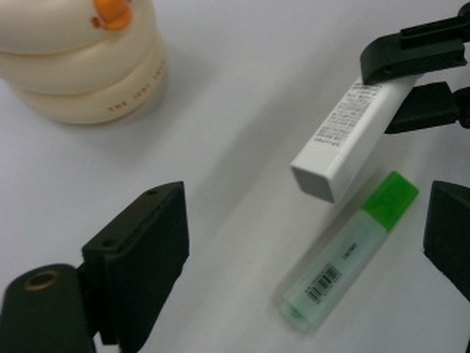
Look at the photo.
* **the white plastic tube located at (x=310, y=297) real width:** 25 mm
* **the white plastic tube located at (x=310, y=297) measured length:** 119 mm
